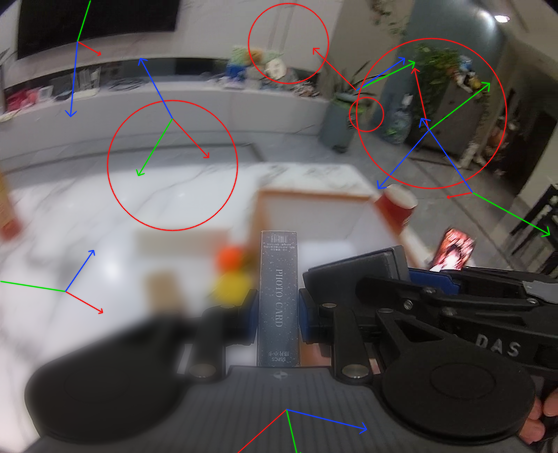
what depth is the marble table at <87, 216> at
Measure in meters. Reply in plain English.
Relative to the camera, the marble table at <87, 216> sits at a depth of 0.404 meters.
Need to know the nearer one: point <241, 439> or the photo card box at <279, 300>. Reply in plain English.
Looking at point <241, 439> and the photo card box at <279, 300>, what sits nearer the lens is point <241, 439>.
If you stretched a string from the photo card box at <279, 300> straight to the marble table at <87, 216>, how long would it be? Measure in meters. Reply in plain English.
A string stretched from the photo card box at <279, 300> to the marble table at <87, 216> would measure 0.463 meters.
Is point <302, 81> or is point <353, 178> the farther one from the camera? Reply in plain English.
Of point <302, 81> and point <353, 178>, the more distant from the viewpoint is point <302, 81>.
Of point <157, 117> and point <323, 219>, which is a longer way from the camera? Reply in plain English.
Comparing how far point <157, 117> and point <323, 219> are from the camera, the farther is point <157, 117>.
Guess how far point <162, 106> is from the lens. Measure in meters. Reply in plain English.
The distance from the camera to point <162, 106> is 1.319 meters.
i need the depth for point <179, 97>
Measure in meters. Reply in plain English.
Along the camera's viewing axis, point <179, 97> is 1.318 meters out.
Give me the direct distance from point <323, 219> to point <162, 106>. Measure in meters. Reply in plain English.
Measured in 3D, the distance from point <323, 219> to point <162, 106> is 1.382 meters.
